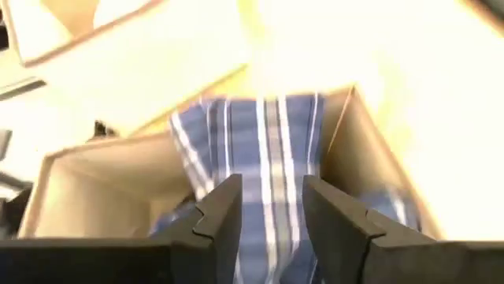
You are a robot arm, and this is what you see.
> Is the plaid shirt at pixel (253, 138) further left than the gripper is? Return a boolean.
true
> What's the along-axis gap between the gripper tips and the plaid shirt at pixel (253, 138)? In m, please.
Depth-wise, along the approach, the plaid shirt at pixel (253, 138) lies in front of the fingers by 0.118 m.
